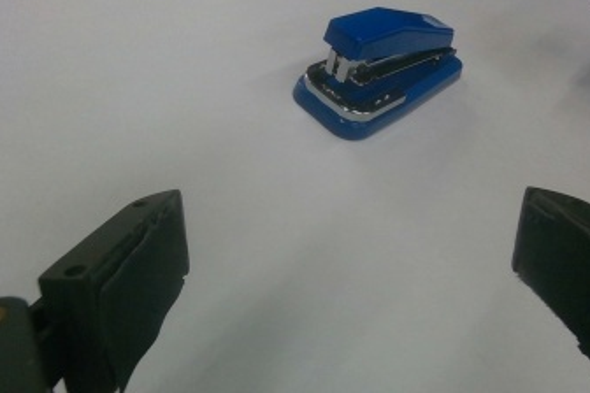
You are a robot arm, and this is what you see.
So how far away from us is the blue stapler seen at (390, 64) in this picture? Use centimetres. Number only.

23.6

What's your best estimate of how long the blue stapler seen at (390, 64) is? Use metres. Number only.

0.103

